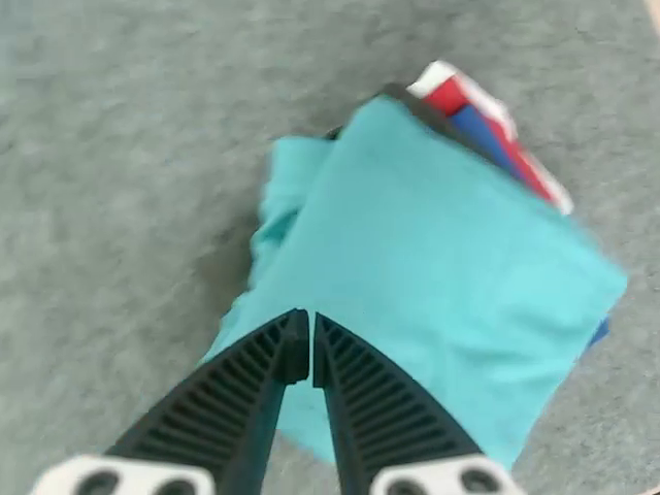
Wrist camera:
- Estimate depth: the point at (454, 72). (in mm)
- 262 mm
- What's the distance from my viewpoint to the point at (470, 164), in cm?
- 20.9 cm
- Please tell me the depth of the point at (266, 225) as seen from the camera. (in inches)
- 8.7 in
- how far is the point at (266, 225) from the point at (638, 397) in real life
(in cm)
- 29.5 cm
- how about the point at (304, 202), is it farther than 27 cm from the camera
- no
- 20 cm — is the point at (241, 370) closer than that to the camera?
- yes
